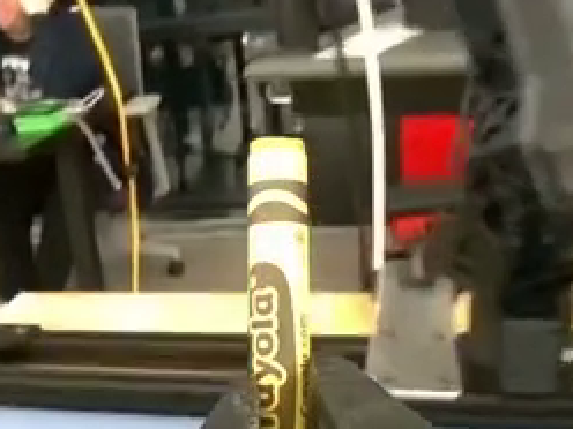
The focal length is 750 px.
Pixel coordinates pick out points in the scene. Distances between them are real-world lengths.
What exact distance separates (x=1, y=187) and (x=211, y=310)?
5.456ft

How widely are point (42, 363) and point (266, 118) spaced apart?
48.5 cm

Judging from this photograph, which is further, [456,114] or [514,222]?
[456,114]

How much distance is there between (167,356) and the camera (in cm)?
48.9

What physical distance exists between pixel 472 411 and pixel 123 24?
2.01 metres

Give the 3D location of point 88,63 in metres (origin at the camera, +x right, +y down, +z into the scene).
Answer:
(-0.573, -0.435, 2.125)

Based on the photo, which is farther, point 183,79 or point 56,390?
point 183,79

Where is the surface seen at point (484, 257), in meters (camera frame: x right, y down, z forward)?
(0.099, 0.023, 0.400)

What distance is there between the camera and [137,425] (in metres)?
0.43

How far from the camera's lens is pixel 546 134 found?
1.214 feet

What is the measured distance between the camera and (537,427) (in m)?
0.41

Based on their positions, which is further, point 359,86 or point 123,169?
point 123,169

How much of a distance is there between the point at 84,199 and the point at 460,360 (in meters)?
1.74

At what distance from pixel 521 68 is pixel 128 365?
295 millimetres

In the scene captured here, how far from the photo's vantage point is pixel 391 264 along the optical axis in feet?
1.89

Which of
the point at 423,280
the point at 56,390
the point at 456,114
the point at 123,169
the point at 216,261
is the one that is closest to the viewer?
the point at 56,390

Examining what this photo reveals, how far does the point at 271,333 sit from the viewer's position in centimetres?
9.8

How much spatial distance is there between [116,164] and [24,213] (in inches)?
11.89

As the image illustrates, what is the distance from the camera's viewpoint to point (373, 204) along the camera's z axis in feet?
2.40

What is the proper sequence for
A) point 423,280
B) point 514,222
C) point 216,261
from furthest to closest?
point 216,261
point 423,280
point 514,222

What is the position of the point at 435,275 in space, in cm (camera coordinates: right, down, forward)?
(10.3, 4.4, 54.7)

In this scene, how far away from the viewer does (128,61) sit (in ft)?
7.24

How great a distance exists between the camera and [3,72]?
2.03 metres
